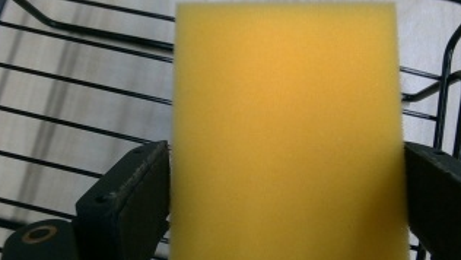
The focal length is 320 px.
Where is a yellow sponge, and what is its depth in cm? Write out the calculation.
Location: (291, 224)
Edge pixels: (172, 159), (403, 159)
Apparent size = 403 - 172 = 231 px
Real size ≈ 6.0 cm
Depth = focal length * real size / apparent size = 320 * 6.0 / 231 = 8.3 cm
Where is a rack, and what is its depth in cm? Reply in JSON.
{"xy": [51, 177], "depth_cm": 15.4}
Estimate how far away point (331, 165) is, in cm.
9.2
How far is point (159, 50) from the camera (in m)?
0.164
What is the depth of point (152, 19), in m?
0.165
